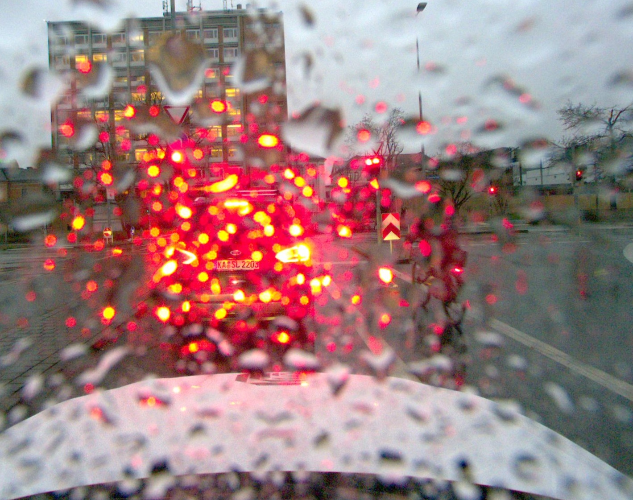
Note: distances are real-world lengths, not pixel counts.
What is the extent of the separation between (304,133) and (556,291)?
998cm

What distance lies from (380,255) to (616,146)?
4719 cm

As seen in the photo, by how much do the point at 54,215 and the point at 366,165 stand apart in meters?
64.0

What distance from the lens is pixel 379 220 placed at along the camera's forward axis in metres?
12.8

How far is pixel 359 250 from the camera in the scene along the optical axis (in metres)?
12.9

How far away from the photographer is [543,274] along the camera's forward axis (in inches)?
393

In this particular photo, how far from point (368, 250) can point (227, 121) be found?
560 cm

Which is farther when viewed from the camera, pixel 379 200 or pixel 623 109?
pixel 623 109

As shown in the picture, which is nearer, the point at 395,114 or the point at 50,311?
the point at 50,311

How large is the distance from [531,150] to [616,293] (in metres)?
73.4

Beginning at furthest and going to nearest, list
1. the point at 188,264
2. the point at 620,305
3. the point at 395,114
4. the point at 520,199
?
1. the point at 520,199
2. the point at 395,114
3. the point at 620,305
4. the point at 188,264

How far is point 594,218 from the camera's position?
37862 mm

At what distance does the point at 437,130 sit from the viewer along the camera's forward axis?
12.2 metres

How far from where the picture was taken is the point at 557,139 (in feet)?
160

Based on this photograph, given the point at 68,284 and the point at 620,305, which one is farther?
the point at 68,284

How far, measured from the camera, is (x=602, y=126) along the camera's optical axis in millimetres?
49019

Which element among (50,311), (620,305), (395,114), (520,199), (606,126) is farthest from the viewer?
(520,199)

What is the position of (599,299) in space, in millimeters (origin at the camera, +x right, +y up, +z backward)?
(4344, -733, -7455)

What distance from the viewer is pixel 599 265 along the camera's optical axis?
11041mm

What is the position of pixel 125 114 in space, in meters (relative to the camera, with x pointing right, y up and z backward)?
(-5.47, 3.78, -11.48)

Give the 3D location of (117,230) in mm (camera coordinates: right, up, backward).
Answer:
(-13444, 1241, -27634)

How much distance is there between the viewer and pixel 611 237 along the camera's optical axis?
682 inches

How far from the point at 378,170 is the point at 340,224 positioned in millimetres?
1884
